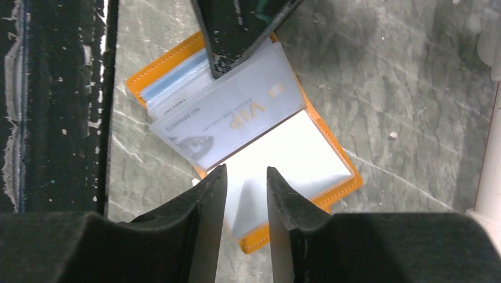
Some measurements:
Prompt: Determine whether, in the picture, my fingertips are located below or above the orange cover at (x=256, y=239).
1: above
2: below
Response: 1

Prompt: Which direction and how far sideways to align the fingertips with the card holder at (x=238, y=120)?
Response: 0.2 in left.

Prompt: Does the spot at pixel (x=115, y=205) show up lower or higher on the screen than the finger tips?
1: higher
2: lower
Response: 2

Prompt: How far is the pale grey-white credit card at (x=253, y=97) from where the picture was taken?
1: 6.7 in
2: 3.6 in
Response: 1

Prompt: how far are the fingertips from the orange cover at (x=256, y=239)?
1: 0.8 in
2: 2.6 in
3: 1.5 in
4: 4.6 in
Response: 2

